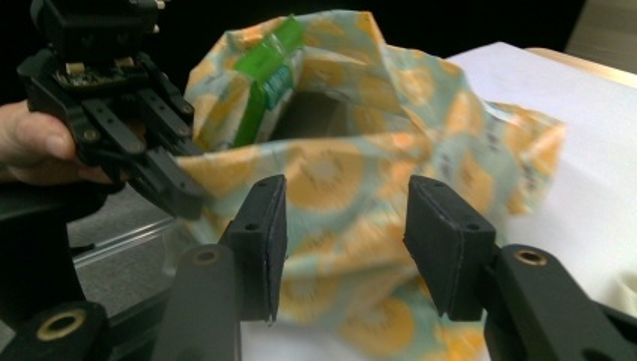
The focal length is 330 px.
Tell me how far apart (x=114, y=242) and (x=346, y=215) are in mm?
1343

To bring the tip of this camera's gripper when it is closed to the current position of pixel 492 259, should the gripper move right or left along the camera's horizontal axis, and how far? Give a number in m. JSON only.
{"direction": "right", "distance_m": 0.027}

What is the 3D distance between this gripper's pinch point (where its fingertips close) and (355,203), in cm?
6.0

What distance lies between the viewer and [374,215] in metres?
0.17

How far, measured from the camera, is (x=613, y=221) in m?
0.24

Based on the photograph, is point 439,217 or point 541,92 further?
point 541,92

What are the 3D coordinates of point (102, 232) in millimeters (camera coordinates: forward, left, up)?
(1275, 846, -207)

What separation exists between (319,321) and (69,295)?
309 mm

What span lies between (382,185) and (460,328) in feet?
0.30

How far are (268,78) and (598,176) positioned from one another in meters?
0.28

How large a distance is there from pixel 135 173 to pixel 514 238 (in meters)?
0.25

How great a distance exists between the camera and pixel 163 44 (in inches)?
39.95

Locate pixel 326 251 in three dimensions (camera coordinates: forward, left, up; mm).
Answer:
(168, -5, -37)

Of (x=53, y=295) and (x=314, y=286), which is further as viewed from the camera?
(x=53, y=295)

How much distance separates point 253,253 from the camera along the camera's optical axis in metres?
0.07

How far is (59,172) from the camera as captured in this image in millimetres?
239

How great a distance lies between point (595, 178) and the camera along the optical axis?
0.27m

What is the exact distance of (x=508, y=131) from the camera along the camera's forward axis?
0.20 m

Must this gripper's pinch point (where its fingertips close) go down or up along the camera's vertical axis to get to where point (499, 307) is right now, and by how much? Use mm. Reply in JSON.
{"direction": "down", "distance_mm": 18}

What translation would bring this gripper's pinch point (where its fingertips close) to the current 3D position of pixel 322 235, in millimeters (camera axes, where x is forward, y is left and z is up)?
(57, 7, -22)

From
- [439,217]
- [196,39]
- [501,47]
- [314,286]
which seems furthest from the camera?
[196,39]

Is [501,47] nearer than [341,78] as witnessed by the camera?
No

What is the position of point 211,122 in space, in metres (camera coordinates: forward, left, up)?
(0.220, 0.072, 0.039)

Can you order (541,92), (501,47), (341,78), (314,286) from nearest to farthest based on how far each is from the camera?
(314,286) < (341,78) < (541,92) < (501,47)

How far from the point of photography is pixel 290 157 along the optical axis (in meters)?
0.17

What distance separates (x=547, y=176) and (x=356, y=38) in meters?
0.18

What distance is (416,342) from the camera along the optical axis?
0.17 meters
